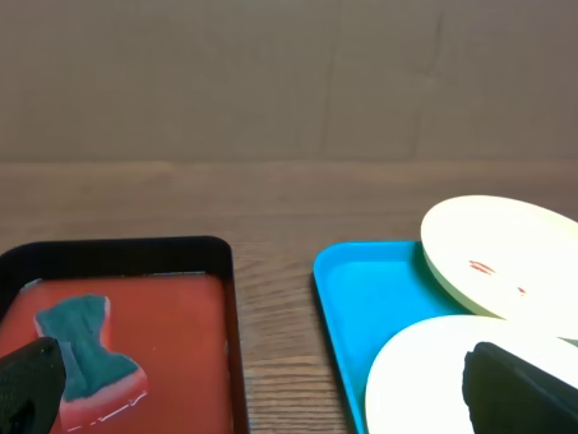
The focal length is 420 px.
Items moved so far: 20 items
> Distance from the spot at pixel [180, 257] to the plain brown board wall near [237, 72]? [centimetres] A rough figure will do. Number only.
31
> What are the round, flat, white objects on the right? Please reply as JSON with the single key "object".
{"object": "plates"}
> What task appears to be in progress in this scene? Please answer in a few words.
Sorting tableware and other items into trays
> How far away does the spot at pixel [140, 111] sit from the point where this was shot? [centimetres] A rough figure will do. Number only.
57
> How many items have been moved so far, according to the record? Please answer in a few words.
20 items
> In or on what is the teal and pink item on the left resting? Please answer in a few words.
In the black-rimmed red tray
